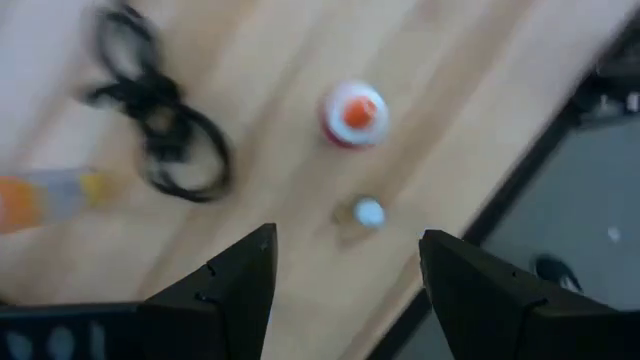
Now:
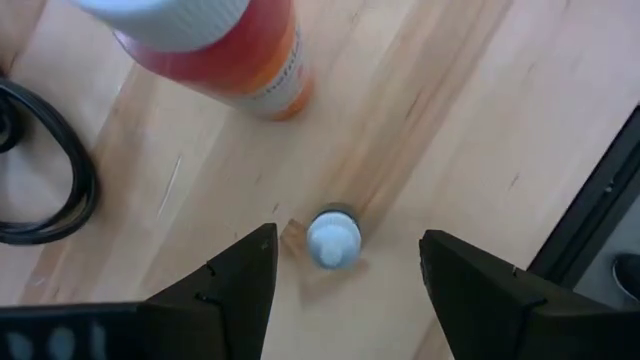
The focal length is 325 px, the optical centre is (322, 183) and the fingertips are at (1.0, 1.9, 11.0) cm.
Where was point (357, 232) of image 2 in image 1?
[381, 210]
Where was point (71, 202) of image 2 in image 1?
[217, 184]
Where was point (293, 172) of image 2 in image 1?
[345, 176]
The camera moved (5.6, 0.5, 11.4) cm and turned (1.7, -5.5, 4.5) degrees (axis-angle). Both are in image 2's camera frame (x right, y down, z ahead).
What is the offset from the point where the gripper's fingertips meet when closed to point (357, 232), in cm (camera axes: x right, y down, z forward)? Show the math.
Same point in image 1: (381, 210)
Lens distortion: small
Corrected for the turn = (381, 210) rotated by (-1.7, 5.5, -4.5) degrees = (416, 214)
Parallax in x = 416 - 357 = 59 px
Pixels from centre = 416 - 322 = 94 px
Depth = (focal length * move right - pixels from centre * move ahead) / parallax = (325 * 5.6 - 94 * 11.4) / 59 = (1820 - 1071.6) / 59 = 748.4 / 59 = 12.7 cm
Right of the camera = (x - centre x) * depth / focal length = (357 - 322) * 12.7 / 325 = 1.4 cm
Down from the camera = (y - centre y) * depth / focal length = (232 - 183) * 12.7 / 325 = 1.9 cm
From the fingertips = (right, down, depth) - fingertips = (1.4, 1.9, 12.7) - (1.0, 1.9, 11.0) = (0.4, 0.0, 1.7) cm
Between the fingers? no
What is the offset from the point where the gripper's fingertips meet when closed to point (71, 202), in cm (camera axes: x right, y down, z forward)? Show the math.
Same point in image 1: (217, 184)
Lens distortion: small
Corrected for the turn = (217, 184) rotated by (-1.7, 5.5, -4.5) degrees = (251, 200)
Parallax in x = 251 - 71 = 180 px
Pixels from centre = 251 - 322 = -71 px
Depth = (focal length * move right - pixels from centre * move ahead) / parallax = (325 * 5.6 - (-71) * 11.4) / 180 = (1820 - (-809.4)) / 180 = 2629.4 / 180 = 14.6 cm
Right of the camera ≈ -11.5 cm
Down from the camera ≈ 0.9 cm
From the fingertips = (right, down, depth) - fingertips = (-11.5, 0.9, 14.6) - (1.0, 1.9, 11.0) = (-12.5, -1.0, 3.6) cm
Between the fingers? no
